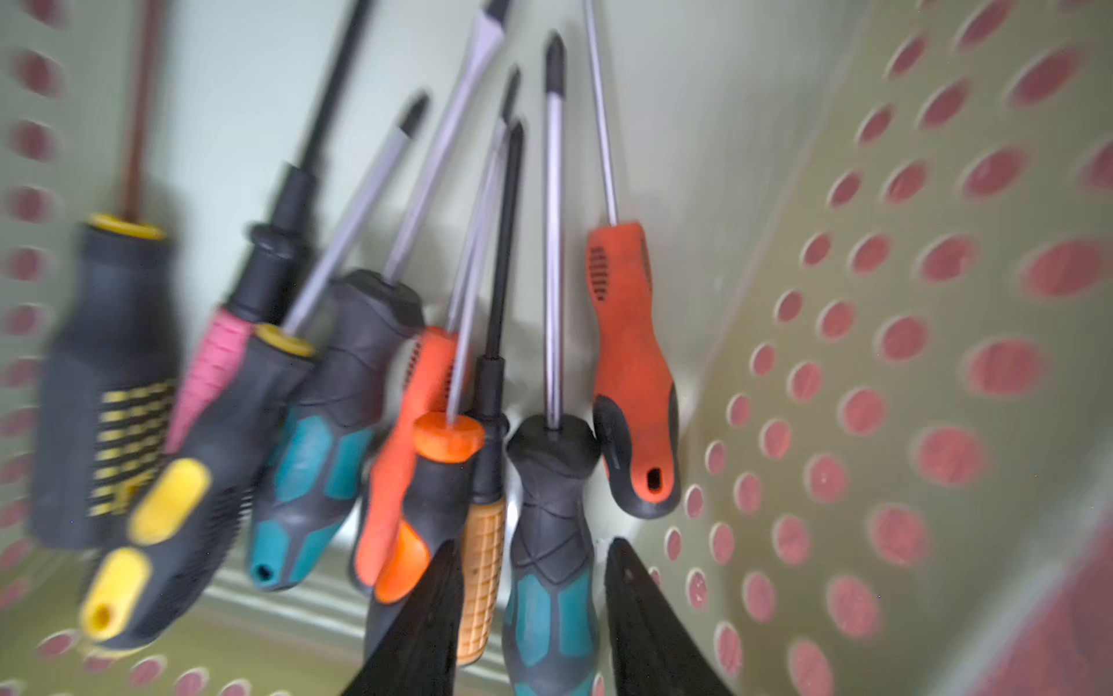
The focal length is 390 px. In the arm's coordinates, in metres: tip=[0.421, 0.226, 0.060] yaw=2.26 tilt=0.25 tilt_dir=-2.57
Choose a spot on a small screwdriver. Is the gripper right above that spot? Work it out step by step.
Small screwdriver: pixel (156, 569)
Spot straight below the gripper: (541, 507)
Offset right in the picture ≈ -0.095 m
Offset up in the picture ≈ -0.002 m
Picture right, in the arm's axes = (cos(yaw), sin(yaw)) = (cos(2.26), sin(2.26)) = (-0.636, 0.772)
Picture up, in the arm's axes = (-sin(yaw), cos(yaw)) = (-0.772, -0.636)
Move = offset right × picture right + offset up × picture up = -0.095 × (-0.636, 0.772) + (-0.002) × (-0.772, -0.636) = (0.062, -0.072) m
Goal = tip + move = (0.421, 0.226) + (0.062, -0.072) = (0.483, 0.154) m
Length of the move = √(0.062² + (-0.072)²) = 0.095 m
Lined up (within 0.02 m)? 0.095 ≥ 0.02, so no
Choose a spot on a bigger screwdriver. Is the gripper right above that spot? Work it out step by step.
Bigger screwdriver: pixel (311, 482)
Spot straight below the gripper: (541, 507)
Offset right in the picture ≈ -0.066 m
Offset up in the picture ≈ 0.010 m
Picture right, in the arm's axes = (cos(yaw), sin(yaw)) = (cos(2.26), sin(2.26)) = (-0.636, 0.772)
Picture up, in the arm's axes = (-sin(yaw), cos(yaw)) = (-0.772, -0.636)
Move = offset right × picture right + offset up × picture up = -0.066 × (-0.636, 0.772) + 0.010 × (-0.772, -0.636) = (0.034, -0.057) m
Goal = tip + move = (0.421, 0.226) + (0.034, -0.057) = (0.455, 0.169) m
Length of the move = √(0.034² + (-0.057)²) = 0.066 m
Lined up (within 0.02 m)? 0.066 ≥ 0.02, so no
